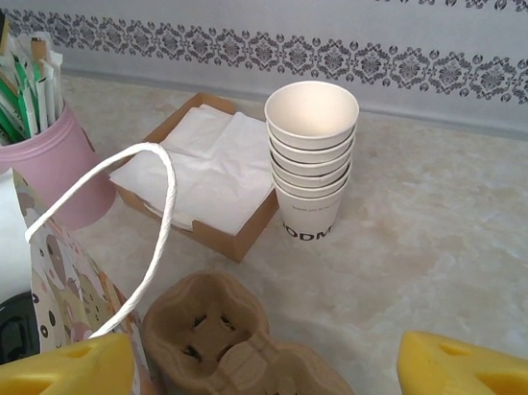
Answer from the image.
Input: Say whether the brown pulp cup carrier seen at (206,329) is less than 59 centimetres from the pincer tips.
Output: yep
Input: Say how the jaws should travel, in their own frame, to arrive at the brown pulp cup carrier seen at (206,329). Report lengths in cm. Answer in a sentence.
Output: In the gripper's frame, the offset from the fingertips to the brown pulp cup carrier seen at (206,329) is 5.9 centimetres to the left, 21.3 centimetres down and 23.1 centimetres forward.
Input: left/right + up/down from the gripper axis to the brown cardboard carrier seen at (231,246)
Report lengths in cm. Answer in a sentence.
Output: The in-plane displacement from the gripper axis to the brown cardboard carrier seen at (231,246) amounts to 3.7 centimetres to the left and 16.5 centimetres down.
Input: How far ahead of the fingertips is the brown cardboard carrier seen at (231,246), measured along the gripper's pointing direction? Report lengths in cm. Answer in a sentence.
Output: In the pointing direction, the distance still to close between the jaws and the brown cardboard carrier seen at (231,246) is 31.8 centimetres.
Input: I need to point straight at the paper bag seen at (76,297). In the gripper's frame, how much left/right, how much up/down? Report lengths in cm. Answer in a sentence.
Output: In the gripper frame, pointing the fingers straight at the paper bag seen at (76,297) calls for a shift of 10.9 centimetres to the left and 6.9 centimetres down.
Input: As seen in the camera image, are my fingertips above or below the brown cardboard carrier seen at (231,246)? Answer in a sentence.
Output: In the camera image, the fingertips are below the brown cardboard carrier seen at (231,246).
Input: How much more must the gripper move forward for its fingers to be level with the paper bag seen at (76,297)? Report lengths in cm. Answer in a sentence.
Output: In the pointing direction, the distance still to close between the jaws and the paper bag seen at (76,297) is 10.5 centimetres.
